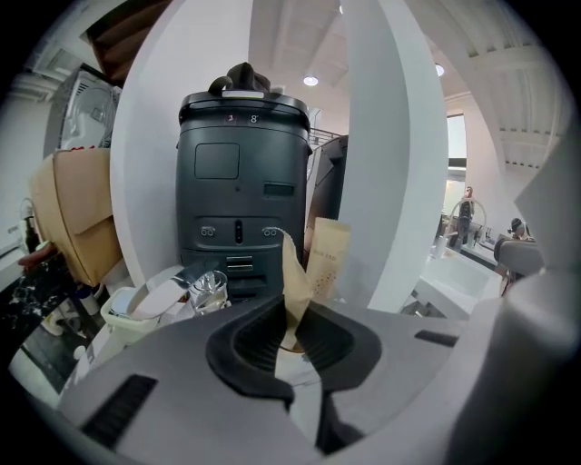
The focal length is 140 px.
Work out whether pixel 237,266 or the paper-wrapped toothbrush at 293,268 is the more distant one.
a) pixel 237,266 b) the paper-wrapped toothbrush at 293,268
a)

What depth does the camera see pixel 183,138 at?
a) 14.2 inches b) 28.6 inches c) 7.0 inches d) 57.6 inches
a)

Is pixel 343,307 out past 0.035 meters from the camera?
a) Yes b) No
a)

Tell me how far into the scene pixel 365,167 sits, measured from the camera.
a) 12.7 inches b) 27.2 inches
a)

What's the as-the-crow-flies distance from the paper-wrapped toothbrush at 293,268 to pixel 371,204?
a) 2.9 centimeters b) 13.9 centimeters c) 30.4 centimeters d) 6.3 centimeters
c)

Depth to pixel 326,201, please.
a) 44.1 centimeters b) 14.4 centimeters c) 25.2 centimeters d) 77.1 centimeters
d)

